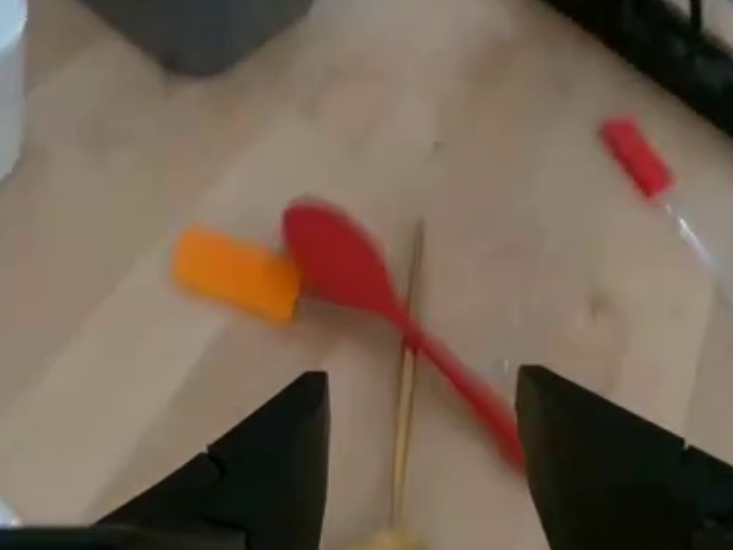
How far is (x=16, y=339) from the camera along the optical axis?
24.5 cm

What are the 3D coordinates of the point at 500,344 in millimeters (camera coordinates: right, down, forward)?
(69, 36, 324)

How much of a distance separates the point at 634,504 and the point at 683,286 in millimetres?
364

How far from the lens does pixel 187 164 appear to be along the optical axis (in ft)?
1.007

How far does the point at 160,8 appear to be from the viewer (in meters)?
0.292

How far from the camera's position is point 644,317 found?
36.7 centimetres

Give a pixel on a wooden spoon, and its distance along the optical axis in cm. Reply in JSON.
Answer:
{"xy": [391, 510], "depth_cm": 26.7}

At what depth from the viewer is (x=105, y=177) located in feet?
0.947

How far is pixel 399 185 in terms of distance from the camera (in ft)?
1.138

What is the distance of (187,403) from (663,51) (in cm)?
41.6

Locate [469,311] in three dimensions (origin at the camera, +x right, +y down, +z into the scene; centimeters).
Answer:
(5.3, 1.9, 32.6)

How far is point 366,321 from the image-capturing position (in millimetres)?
303

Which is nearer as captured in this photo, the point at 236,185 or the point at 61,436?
the point at 61,436

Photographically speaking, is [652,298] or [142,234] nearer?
[142,234]

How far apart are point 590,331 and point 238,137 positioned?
0.217 m

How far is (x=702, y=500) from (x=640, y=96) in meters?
0.461

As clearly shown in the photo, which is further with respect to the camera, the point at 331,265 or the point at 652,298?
the point at 652,298

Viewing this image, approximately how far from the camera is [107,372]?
0.252 metres
